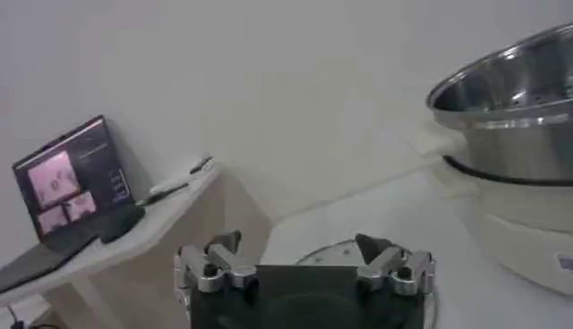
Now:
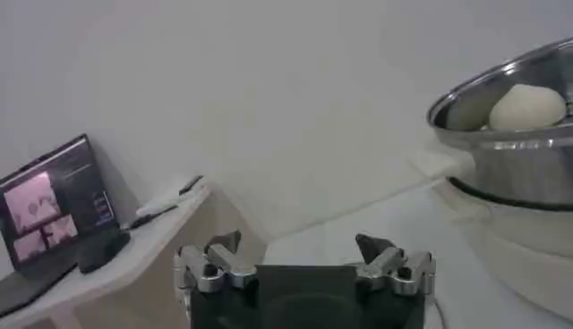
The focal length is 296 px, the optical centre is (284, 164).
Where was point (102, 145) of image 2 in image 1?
[118, 125]
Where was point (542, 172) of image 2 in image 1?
[527, 149]
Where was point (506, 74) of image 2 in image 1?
[506, 59]
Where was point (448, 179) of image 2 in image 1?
[445, 158]
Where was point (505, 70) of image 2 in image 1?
[505, 55]
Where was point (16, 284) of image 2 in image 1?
[42, 254]
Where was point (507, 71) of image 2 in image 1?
[507, 55]
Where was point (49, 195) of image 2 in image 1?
[69, 173]
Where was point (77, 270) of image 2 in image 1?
[98, 240]
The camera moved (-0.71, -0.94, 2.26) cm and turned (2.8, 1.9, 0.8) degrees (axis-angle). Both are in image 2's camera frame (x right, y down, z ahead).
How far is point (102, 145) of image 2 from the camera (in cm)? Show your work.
In image 1: (118, 125)
Lens distortion: small
Corrected for the turn = (118, 125) rotated by (-2.8, -1.9, -0.8) degrees = (105, 141)
Shift in y = 141 - 145 = -4 px, too small to triangulate
Estimated depth ≈ 76.6 cm
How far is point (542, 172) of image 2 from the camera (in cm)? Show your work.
In image 1: (527, 149)
Lens distortion: small
Corrected for the turn = (527, 149) rotated by (-2.8, -1.9, -0.8) degrees = (511, 160)
Shift in x = 511 - 542 = -31 px
Pixels from centre = 511 - 284 = 227 px
Depth = (focal length · move right - pixels from centre · move ahead) / shift = (296 · (-0.71) - 227 · 2.26) / (-31) = (-210.16 - 513.02) / (-31) = -723.18 / (-31) = 23.3 cm
